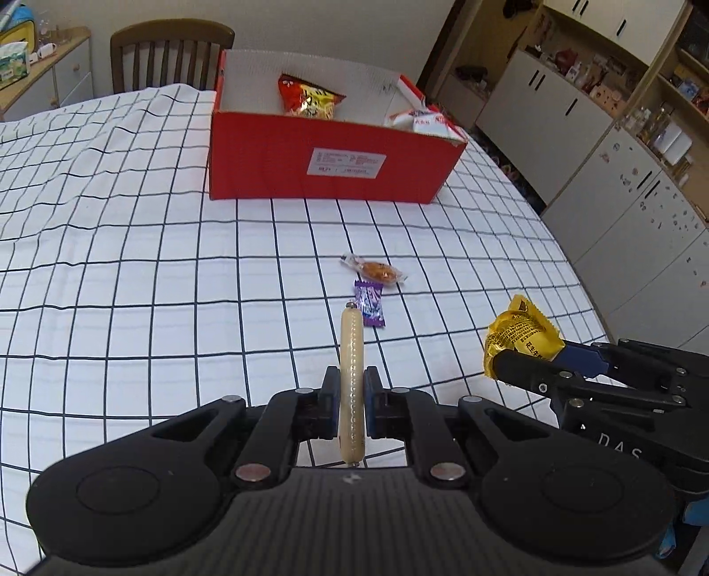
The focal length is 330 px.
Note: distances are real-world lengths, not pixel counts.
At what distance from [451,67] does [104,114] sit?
3.05 m

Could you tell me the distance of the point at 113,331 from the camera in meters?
0.21

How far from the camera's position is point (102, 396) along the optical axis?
7.29 inches

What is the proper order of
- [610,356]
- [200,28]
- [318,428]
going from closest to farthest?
[318,428], [610,356], [200,28]

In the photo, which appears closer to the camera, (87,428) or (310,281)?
(87,428)

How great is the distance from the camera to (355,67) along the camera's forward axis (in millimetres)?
408

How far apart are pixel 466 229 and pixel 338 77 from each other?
0.29 meters

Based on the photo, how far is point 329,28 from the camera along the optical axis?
2.881 ft

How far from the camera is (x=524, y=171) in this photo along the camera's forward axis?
6.535 ft

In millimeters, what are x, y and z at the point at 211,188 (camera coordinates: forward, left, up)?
(306, 142, 109)

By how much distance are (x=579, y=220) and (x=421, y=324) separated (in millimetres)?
1962

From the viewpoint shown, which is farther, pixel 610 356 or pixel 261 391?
pixel 261 391

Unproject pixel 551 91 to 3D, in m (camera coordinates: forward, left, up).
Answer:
(1.589, -1.340, 1.357)

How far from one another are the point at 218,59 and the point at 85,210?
850 millimetres

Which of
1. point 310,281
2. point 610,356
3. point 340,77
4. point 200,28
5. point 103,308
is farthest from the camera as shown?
point 200,28

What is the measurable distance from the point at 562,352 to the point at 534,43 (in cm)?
271.7

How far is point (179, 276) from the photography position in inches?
10.28

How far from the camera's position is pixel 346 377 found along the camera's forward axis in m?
0.14

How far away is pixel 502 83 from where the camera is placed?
6.387ft

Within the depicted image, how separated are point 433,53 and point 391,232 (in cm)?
302.8

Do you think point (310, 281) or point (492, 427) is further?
point (310, 281)

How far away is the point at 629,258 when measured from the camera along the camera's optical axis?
1353 mm

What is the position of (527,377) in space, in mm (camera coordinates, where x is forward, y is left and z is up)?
(157, -96, -44)
